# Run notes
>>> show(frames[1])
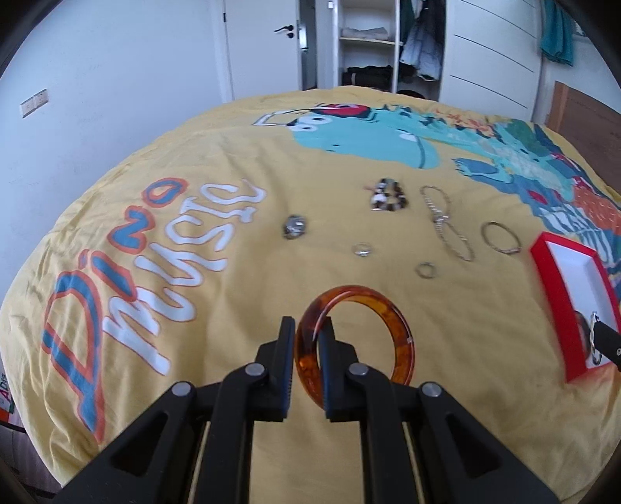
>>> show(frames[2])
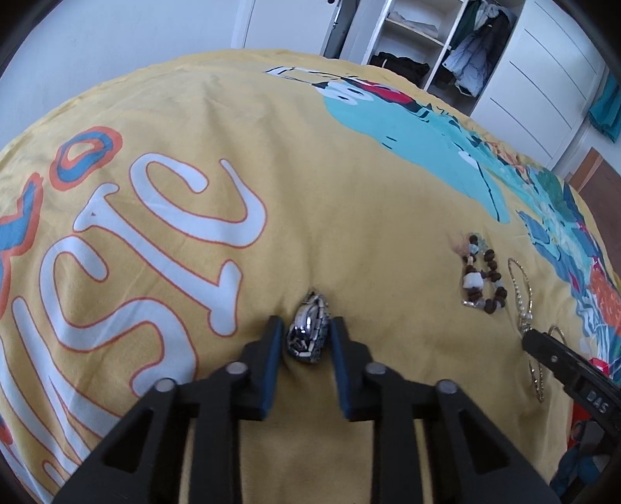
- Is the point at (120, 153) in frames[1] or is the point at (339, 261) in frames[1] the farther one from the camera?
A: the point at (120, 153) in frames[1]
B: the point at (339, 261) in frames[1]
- A
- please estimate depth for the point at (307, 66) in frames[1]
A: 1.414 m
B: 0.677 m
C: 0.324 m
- A
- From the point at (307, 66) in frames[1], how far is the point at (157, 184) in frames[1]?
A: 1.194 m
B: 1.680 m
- B
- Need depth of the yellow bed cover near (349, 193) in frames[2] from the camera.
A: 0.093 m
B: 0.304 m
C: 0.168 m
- C
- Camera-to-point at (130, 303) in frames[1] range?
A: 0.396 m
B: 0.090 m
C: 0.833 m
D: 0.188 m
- D
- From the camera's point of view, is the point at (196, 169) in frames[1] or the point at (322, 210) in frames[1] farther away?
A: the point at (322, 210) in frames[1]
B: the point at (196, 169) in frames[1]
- B
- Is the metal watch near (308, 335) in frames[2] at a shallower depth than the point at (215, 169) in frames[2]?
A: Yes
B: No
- A
